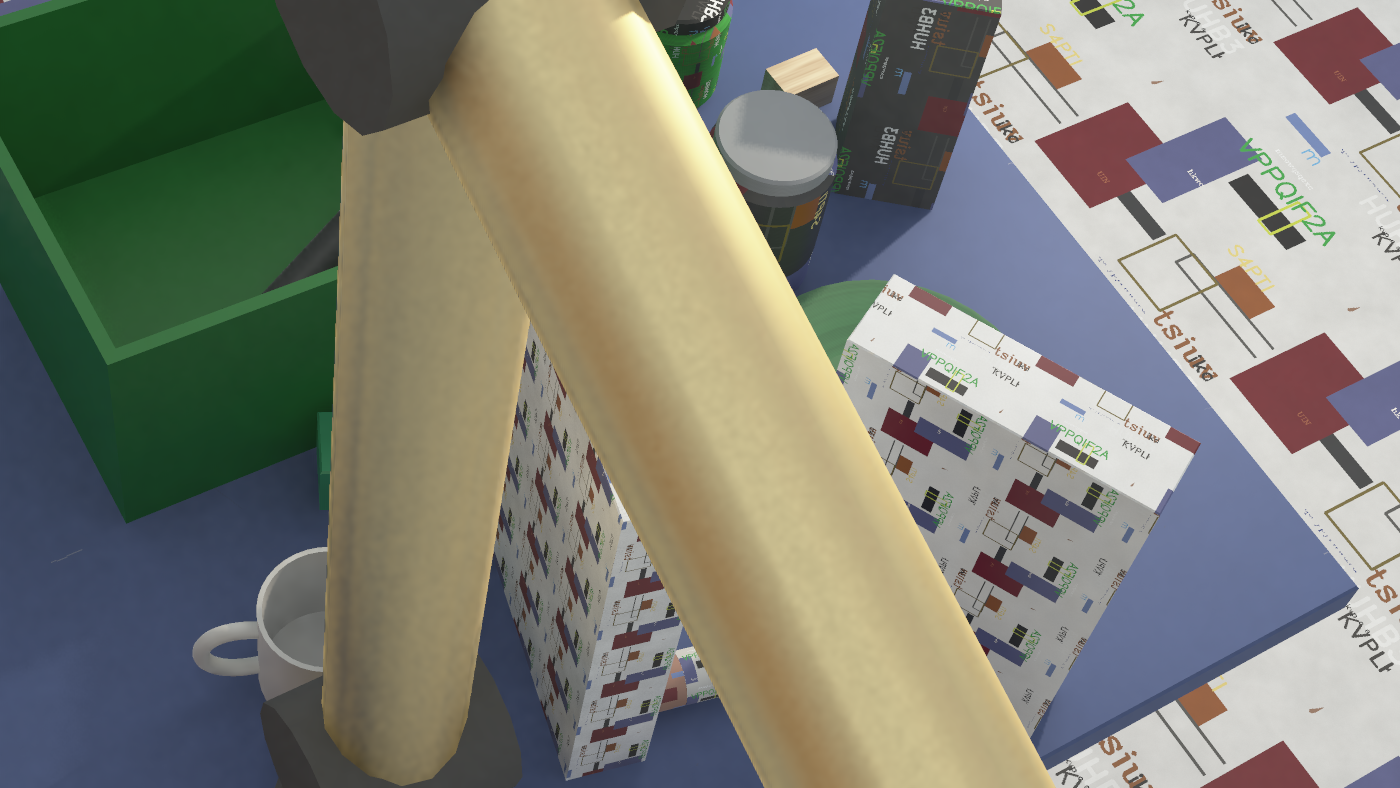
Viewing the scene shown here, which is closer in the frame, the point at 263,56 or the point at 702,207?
the point at 702,207

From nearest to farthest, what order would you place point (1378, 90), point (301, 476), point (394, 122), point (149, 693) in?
point (394, 122) < point (149, 693) < point (301, 476) < point (1378, 90)

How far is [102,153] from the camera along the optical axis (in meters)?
1.549

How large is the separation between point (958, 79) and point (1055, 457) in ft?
1.355

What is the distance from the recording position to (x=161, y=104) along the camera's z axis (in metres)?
1.541

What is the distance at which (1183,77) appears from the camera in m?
2.681

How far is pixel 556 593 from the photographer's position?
1299 mm

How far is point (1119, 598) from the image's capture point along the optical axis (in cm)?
149.6

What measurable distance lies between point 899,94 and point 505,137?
2.934ft

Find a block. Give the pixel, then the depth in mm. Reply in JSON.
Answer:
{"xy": [804, 78], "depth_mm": 1666}

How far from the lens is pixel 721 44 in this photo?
162.8 cm

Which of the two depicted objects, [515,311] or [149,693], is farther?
[149,693]

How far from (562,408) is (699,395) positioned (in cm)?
53.7

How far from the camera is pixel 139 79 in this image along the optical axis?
1.511m

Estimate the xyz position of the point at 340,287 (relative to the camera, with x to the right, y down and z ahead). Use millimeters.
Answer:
(-135, -40, 884)

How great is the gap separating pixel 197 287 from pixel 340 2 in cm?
84.8

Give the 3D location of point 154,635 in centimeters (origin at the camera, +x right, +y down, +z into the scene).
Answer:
(-32.1, 14.2, 138.8)

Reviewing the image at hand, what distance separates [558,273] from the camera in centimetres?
68.6
